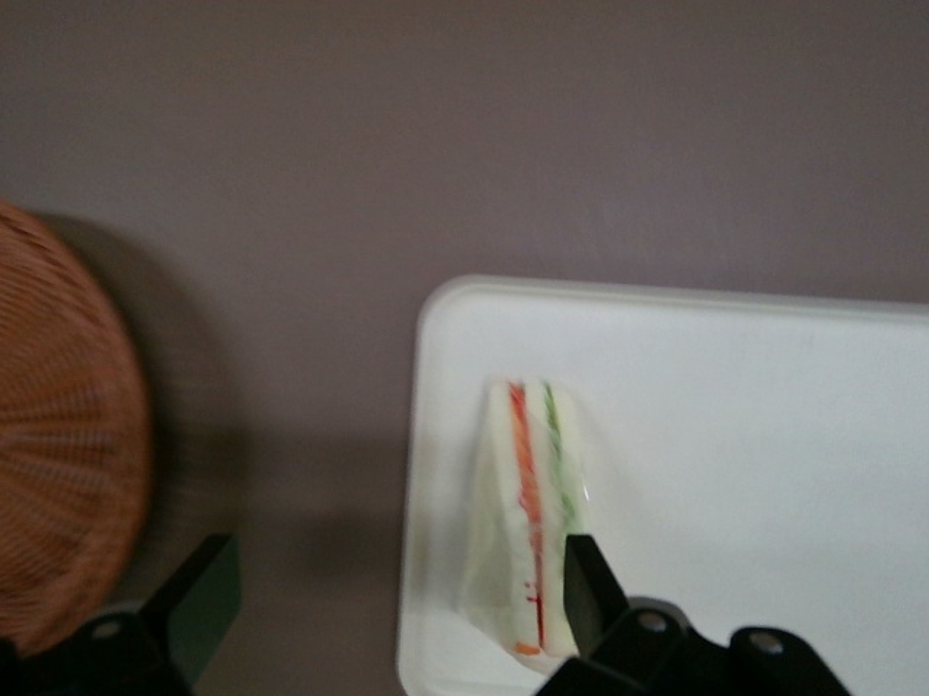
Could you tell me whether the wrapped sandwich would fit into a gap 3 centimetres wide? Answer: No
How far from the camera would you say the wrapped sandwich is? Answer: Approx. 30.2 centimetres
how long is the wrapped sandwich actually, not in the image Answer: Approx. 15.0 centimetres
